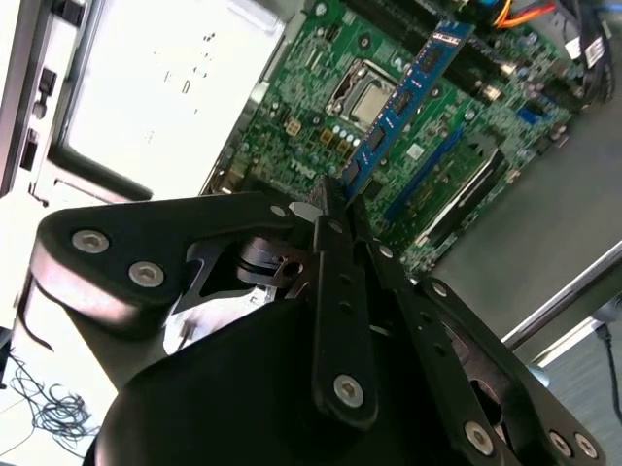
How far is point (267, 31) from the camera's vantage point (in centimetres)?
18.1

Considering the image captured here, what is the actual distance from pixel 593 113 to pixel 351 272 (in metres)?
0.339

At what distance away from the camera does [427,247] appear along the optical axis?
414mm

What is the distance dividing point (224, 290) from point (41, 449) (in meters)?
2.361

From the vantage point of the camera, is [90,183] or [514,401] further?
[90,183]

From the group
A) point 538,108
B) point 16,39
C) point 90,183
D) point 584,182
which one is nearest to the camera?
point 16,39

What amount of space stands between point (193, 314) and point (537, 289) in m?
0.369

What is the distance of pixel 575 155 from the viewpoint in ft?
1.057

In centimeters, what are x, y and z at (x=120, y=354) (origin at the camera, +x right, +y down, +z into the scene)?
(-3.4, 2.3, 7.0)

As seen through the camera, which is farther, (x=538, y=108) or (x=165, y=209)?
(x=538, y=108)

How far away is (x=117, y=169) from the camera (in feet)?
0.711

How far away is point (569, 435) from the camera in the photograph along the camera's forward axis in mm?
86

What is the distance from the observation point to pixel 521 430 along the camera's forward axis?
0.088 metres

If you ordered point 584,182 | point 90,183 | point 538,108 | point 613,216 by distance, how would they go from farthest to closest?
point 538,108 → point 584,182 → point 613,216 → point 90,183

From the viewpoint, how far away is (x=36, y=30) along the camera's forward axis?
0.169 m

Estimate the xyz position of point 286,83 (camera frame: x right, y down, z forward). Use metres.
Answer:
(-0.020, -0.125, 0.329)

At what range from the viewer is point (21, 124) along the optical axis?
0.193 metres

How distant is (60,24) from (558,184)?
36.3 cm

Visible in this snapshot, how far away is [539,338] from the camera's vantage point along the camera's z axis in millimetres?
269

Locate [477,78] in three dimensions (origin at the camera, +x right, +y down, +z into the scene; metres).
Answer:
(0.140, -0.127, 0.320)

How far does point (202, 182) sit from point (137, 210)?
5.37 inches

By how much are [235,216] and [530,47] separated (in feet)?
1.060
